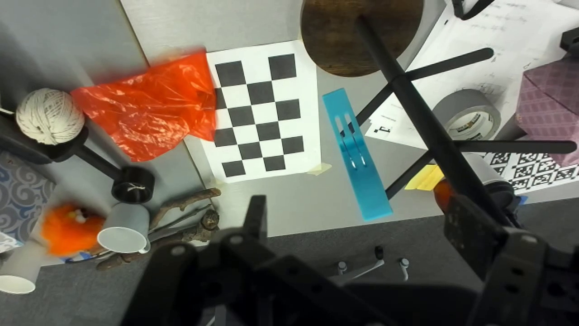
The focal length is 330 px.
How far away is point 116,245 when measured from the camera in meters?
0.669

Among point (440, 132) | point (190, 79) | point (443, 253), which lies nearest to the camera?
point (440, 132)

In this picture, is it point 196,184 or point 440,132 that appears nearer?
point 440,132

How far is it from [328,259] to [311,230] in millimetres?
1442

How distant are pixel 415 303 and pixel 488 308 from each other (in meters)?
0.018

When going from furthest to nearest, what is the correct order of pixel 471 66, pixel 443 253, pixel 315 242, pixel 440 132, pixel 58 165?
pixel 443 253 > pixel 315 242 > pixel 58 165 > pixel 471 66 > pixel 440 132

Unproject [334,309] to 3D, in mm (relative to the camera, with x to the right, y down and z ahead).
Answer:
(10, 33, 76)

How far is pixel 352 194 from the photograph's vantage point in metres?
0.741

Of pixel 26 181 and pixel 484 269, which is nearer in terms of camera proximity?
pixel 484 269

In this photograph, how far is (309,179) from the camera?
0.691 meters

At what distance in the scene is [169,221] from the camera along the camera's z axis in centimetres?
72.6

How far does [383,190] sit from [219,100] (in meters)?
0.364

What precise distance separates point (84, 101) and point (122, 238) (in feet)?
1.018

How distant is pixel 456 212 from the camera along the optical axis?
14.9 centimetres

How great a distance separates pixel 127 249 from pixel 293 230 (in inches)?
14.55

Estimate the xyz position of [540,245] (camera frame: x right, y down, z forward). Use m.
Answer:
(0.084, 0.027, 0.111)

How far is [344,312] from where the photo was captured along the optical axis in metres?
0.074

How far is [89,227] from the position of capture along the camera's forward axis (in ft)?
2.162

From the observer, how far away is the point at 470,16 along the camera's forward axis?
462 millimetres

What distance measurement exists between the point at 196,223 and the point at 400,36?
54.7 cm

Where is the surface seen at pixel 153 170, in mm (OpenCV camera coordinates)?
(-258, 12, 624)

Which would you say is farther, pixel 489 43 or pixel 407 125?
pixel 407 125

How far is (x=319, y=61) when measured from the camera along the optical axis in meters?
0.492
